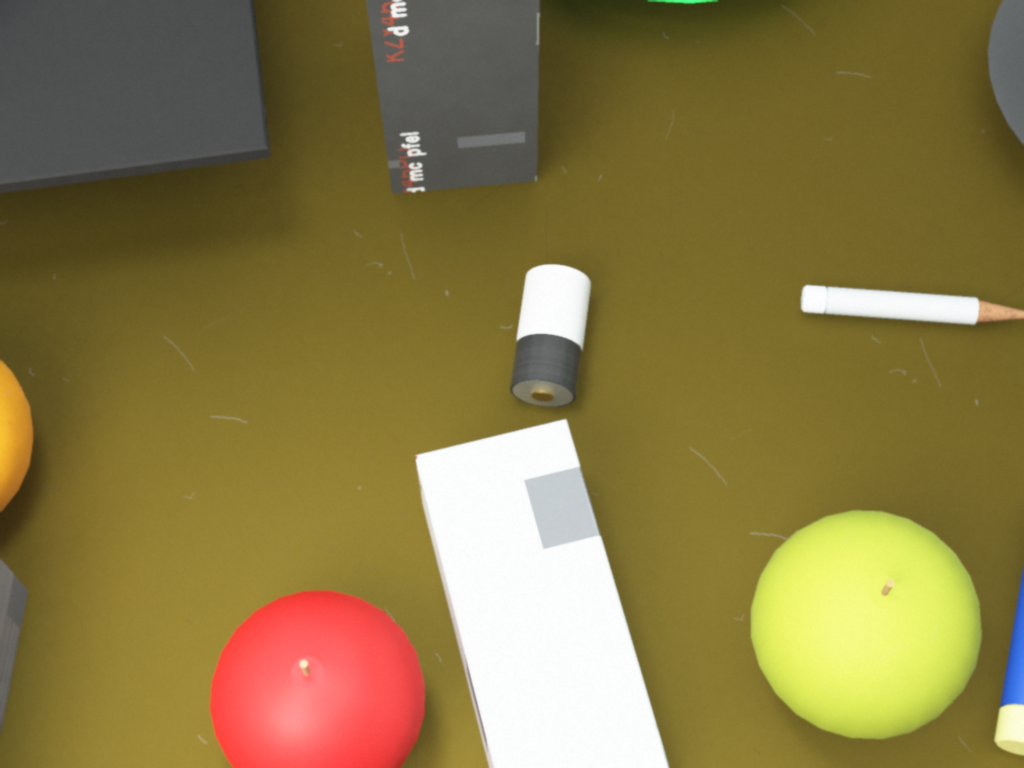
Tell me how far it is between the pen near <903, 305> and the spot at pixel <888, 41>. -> approx. 134 millimetres
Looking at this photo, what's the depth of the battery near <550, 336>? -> approx. 668 millimetres
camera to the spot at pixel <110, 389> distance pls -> approx. 689 millimetres
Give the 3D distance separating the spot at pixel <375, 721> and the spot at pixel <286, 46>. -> approx. 320 millimetres
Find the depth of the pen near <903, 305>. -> approx. 690 millimetres
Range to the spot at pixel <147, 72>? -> approx. 656 millimetres
